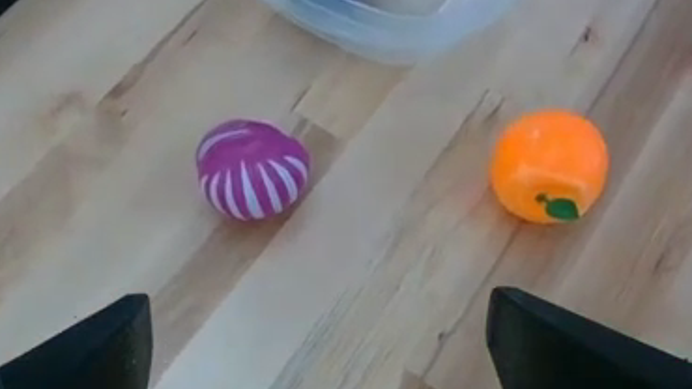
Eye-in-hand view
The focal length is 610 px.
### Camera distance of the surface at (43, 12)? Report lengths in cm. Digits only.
35.9

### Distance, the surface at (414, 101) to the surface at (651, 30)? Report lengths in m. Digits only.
0.156

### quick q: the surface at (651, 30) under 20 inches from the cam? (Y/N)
Y

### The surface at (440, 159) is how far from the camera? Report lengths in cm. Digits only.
34.2

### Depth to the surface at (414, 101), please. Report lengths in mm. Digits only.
356

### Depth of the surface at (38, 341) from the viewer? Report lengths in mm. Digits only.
276

